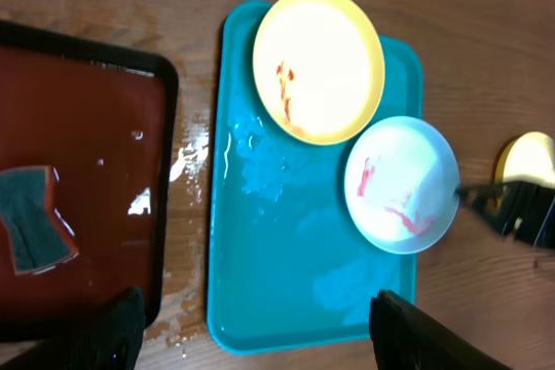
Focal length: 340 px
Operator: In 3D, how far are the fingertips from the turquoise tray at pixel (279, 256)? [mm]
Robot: I estimate 324 mm.
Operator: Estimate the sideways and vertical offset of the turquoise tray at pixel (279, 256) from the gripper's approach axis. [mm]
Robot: Move the gripper 24 mm right and 188 mm down.
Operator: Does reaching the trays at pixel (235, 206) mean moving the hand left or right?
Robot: From what I can see, left.
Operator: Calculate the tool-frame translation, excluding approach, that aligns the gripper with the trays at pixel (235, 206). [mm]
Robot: To center the trays at pixel (235, 206) on the tool axis, the gripper moves 28 mm left and 122 mm down.
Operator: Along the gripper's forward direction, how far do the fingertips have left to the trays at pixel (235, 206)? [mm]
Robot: Around 272 mm forward.
